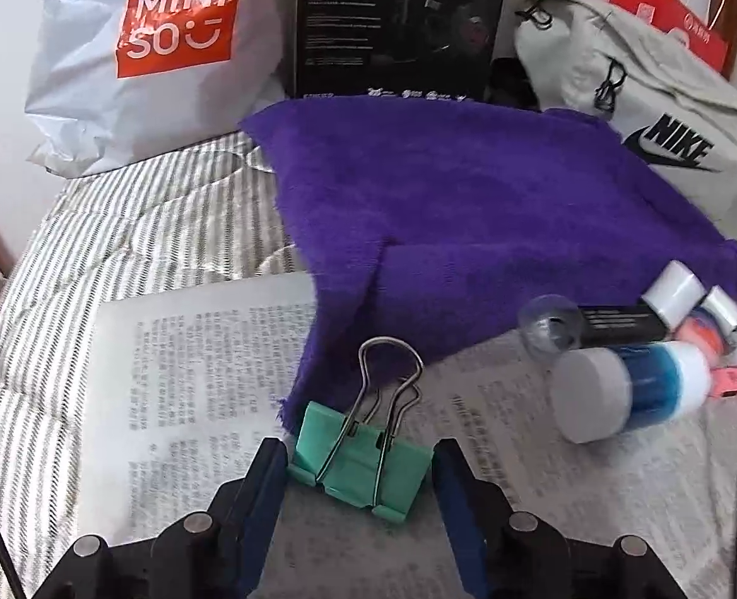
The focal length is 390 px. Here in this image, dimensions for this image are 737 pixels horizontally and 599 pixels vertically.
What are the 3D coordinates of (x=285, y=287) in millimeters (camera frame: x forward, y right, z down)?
(177, -38, -6)

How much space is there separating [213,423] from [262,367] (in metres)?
0.030

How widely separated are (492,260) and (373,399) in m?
0.072

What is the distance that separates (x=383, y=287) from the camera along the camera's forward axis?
0.135 meters

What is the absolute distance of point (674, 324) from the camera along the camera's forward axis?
16.7 cm

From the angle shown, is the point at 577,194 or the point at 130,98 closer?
the point at 130,98

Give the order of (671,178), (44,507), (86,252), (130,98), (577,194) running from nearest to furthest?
(44,507) → (86,252) → (130,98) → (577,194) → (671,178)

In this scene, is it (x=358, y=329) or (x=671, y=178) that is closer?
(x=358, y=329)

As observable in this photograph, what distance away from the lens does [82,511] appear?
92mm

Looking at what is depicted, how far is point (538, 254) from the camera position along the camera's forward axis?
15.4 cm

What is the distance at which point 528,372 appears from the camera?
0.508 feet

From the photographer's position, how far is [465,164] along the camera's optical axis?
280mm

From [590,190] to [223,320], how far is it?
30.4 cm

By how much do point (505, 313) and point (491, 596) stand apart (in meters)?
0.126

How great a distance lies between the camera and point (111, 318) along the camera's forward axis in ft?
0.497

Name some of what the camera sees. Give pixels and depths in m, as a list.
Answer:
- striped bedcover [112, 214]: 0.223 m
- mint-green binder clip [358, 467]: 0.109 m
- white cap [590, 396]: 0.118 m
- purple towel [460, 195]: 0.244 m

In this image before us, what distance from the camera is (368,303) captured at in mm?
131

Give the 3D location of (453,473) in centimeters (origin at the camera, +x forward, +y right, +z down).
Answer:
(9.3, 2.3, 4.5)
